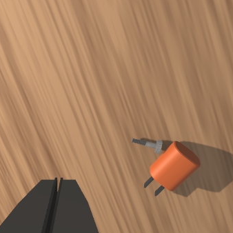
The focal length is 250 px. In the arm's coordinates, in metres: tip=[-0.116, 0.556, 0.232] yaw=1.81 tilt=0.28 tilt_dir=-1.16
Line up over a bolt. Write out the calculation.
Bolt: at (149, 145)
Spot straight below the gripper: (123, 89)
Gap right in the picture ~ 0.028 m
Gap up in the picture ~ -0.048 m
Picture right, in the arm's axes = (cos(yaw), sin(yaw)) = (cos(1.81), sin(1.81)) = (-0.237, 0.972)
Picture up, in the arm's axes = (-sin(yaw), cos(yaw)) = (-0.972, -0.237)
Move = gap right * picture right + gap up * picture up = 0.028 * (-0.237, 0.972) + (-0.048) * (-0.972, -0.237) = (0.040, 0.039) m
Target = tip + move = (-0.116, 0.556) + (0.040, 0.039) = (-0.076, 0.595) m
Distance to move = sqrt(0.040**2 + 0.039**2) = 0.056 m
Lined up before moving (within 0.02 m)? 0.056 >= 0.02, so no
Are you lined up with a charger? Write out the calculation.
Charger: at (173, 167)
Spot straight below the gripper: (123, 89)
Gap right in the picture ~ 0.049 m
Gap up in the picture ~ -0.059 m
Picture right, in the arm's axes = (cos(yaw), sin(yaw)) = (cos(1.81), sin(1.81)) = (-0.237, 0.972)
Picture up, in the arm's axes = (-sin(yaw), cos(yaw)) = (-0.972, -0.237)
Move = gap right * picture right + gap up * picture up = 0.049 * (-0.237, 0.972) + (-0.059) * (-0.972, -0.237) = (0.046, 0.062) m
Target = tip + move = (-0.116, 0.556) + (0.046, 0.062) = (-0.070, 0.618) m
Distance to move = sqrt(0.046**2 + 0.062**2) = 0.077 m
Lined up (within 0.02 m)? 0.077 >= 0.02, so no
